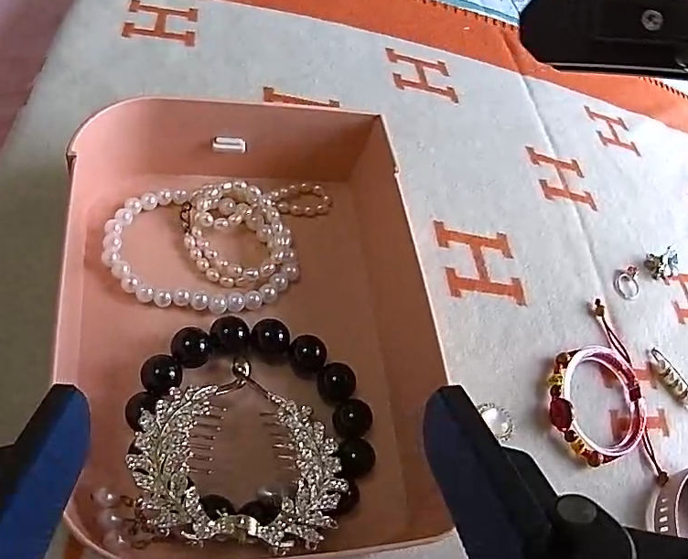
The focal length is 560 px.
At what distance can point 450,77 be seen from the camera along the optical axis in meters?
0.368

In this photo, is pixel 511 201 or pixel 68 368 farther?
pixel 511 201

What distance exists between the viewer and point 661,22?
10.3 cm

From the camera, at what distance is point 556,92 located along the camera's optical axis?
40.6cm

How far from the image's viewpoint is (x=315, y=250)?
0.252 m

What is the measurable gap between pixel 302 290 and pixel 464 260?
0.090 m

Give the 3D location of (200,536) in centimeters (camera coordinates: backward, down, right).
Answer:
(-15.4, 7.9, -4.1)

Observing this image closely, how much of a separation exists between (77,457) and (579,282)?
0.278 meters

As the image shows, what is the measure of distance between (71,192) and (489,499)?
0.164 meters

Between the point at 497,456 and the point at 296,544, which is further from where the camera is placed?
the point at 296,544

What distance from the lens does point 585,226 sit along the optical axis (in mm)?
328

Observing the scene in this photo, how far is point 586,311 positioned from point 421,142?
13.4 centimetres

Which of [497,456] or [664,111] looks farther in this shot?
[664,111]

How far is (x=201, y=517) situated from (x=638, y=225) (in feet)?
1.081

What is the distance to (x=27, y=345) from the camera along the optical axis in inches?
7.51

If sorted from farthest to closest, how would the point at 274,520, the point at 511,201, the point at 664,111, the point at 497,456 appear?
1. the point at 664,111
2. the point at 511,201
3. the point at 274,520
4. the point at 497,456

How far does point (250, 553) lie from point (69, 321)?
0.319ft

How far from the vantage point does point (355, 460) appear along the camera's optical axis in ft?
0.645

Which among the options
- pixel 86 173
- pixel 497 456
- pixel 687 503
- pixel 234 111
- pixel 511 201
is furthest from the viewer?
pixel 511 201

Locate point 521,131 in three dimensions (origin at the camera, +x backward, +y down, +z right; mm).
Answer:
(-360, -97, 123)

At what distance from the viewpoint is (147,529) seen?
162mm

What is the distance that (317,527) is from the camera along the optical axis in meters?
0.173

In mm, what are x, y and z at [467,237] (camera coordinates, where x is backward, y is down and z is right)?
(-289, -21, 65)
